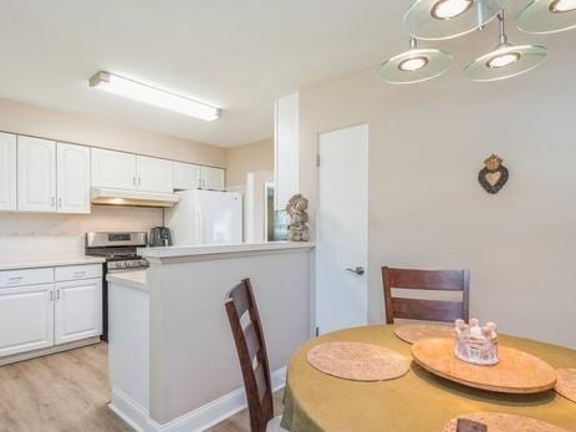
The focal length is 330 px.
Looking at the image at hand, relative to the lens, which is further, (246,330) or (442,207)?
(442,207)

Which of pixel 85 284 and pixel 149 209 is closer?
pixel 85 284

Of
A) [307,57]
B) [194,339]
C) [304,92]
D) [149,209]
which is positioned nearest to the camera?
[194,339]

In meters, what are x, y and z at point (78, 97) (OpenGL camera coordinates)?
(-1.99, 1.11, -3.10)

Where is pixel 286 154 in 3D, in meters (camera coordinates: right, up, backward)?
(-0.02, 0.57, -3.17)

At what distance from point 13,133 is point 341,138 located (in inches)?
123

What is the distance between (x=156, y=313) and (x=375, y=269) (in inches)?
62.1

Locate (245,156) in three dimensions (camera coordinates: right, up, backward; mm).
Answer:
(-638, 871, -4926)

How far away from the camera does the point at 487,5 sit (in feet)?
3.62

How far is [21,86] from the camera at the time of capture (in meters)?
2.84

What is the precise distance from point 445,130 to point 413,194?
46 cm

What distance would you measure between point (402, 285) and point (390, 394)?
0.96m

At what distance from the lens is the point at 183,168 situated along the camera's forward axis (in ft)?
15.0

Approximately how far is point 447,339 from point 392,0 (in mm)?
1767

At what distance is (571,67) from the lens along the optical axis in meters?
1.87

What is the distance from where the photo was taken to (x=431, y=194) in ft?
7.59

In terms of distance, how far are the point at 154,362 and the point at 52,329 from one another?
6.41 ft

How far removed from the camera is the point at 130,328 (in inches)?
80.6

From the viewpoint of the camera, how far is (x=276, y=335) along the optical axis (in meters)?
2.52

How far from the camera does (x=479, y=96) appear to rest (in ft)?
7.05

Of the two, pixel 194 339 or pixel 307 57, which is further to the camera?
pixel 307 57

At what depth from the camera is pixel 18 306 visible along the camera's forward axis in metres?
2.85

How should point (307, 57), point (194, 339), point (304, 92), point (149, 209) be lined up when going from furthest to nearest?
point (149, 209), point (304, 92), point (307, 57), point (194, 339)
